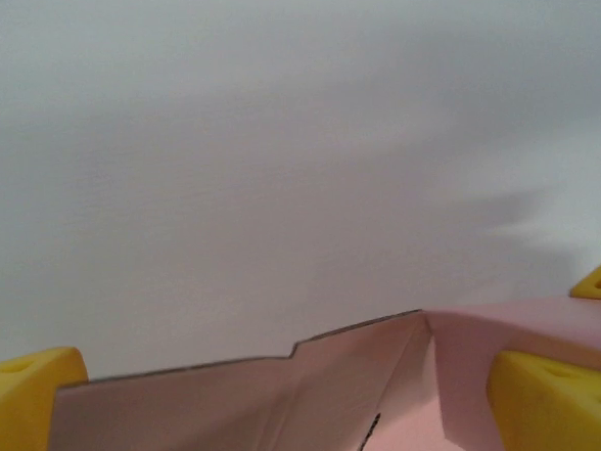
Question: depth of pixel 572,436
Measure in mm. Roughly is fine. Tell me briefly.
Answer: Depth: 70 mm.

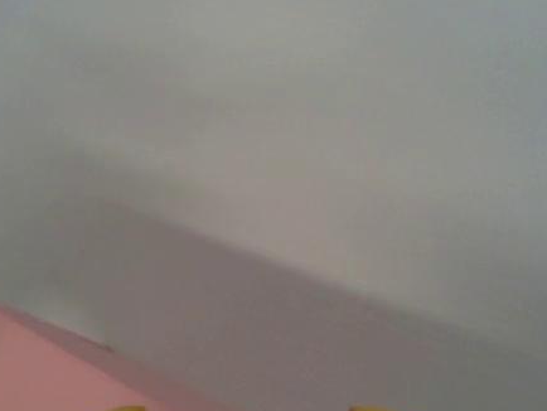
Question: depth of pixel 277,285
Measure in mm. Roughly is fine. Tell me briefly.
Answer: Depth: 225 mm.

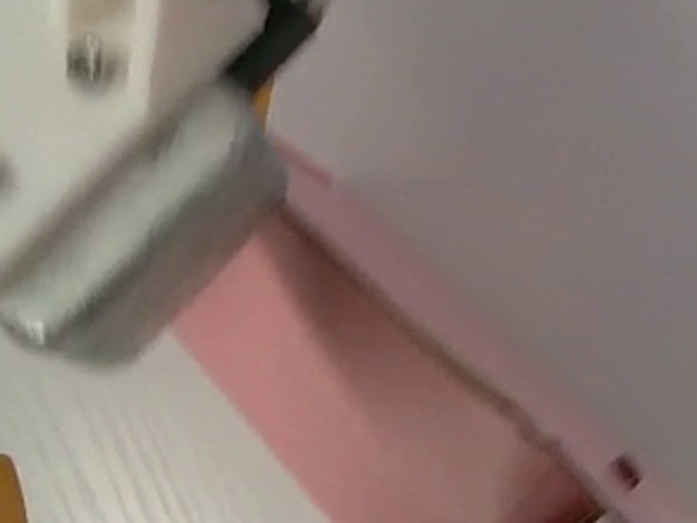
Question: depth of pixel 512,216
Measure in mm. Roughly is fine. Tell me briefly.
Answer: Depth: 289 mm.

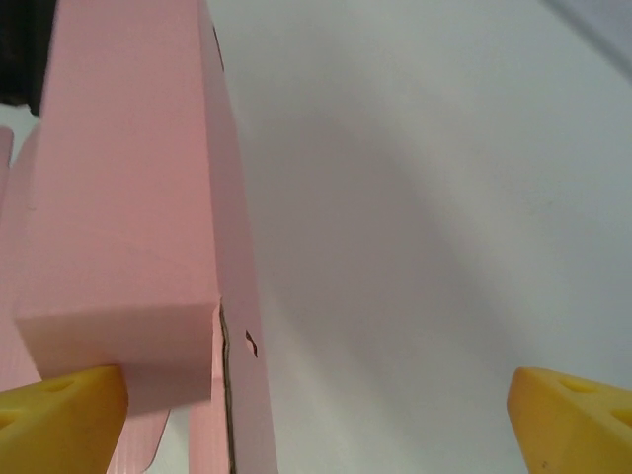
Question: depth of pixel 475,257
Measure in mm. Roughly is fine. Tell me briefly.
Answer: Depth: 307 mm.

